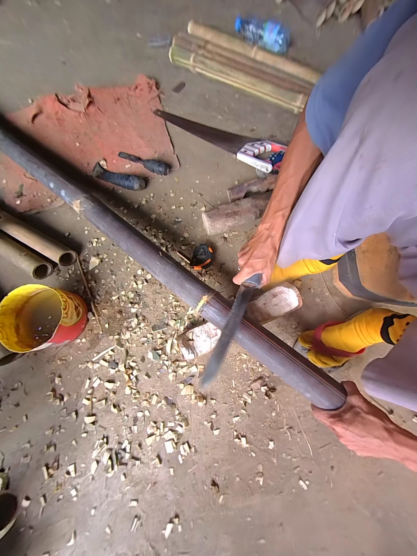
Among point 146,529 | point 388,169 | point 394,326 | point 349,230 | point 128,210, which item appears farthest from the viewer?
point 128,210

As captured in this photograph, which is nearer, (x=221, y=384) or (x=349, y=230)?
(x=349, y=230)

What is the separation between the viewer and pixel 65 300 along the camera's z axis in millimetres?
446

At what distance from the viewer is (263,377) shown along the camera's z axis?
467 mm

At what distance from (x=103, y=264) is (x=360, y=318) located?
2.216 ft

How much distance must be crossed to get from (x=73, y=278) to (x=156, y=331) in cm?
29.0

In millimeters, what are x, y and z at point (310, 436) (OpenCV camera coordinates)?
(232, 361, 433)

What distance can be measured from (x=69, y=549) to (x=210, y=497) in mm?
292

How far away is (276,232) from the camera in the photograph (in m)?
0.352

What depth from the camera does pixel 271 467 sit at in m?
0.422

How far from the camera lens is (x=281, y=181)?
33.1 centimetres

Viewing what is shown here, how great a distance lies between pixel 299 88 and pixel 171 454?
1090 mm

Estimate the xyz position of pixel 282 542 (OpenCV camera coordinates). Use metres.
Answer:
(0.149, 0.532, 0.387)

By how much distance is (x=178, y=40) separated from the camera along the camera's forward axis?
66.5cm

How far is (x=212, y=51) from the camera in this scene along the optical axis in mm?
659

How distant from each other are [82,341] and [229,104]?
89.9 centimetres

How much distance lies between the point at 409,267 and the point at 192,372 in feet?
1.655

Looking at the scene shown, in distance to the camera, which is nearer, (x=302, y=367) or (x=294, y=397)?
(x=302, y=367)

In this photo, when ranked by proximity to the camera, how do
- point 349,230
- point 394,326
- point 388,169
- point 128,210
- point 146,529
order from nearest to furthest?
point 388,169 < point 349,230 < point 394,326 < point 146,529 < point 128,210

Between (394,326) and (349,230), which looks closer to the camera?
(349,230)

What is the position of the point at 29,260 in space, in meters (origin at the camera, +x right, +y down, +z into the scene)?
(-0.473, -0.047, 0.498)

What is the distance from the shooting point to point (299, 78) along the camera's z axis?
60.6 cm

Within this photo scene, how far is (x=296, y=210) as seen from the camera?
25.8 cm
